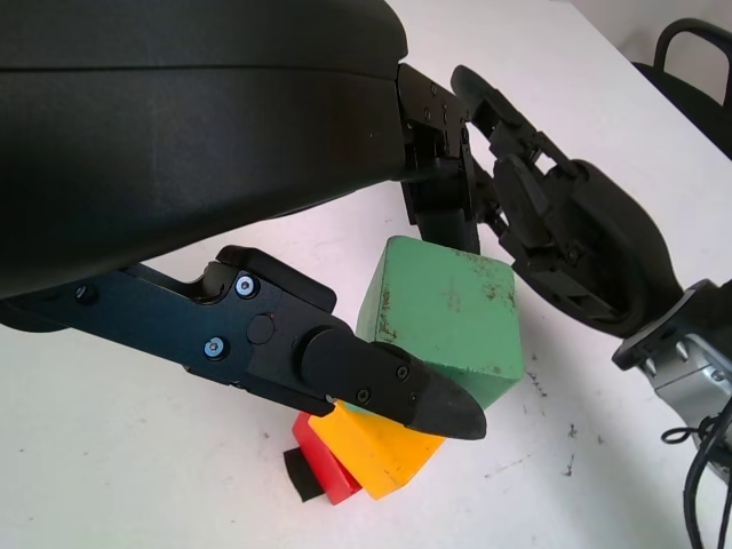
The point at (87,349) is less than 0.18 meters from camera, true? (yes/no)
no

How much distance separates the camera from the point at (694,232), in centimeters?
roughly 50.0 centimeters

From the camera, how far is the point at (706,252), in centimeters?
roughly 48.7 centimeters

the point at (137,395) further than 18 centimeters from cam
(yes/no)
yes

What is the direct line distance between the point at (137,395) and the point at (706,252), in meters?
roughly 0.562 meters

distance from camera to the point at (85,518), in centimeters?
roughly 21.5 centimeters

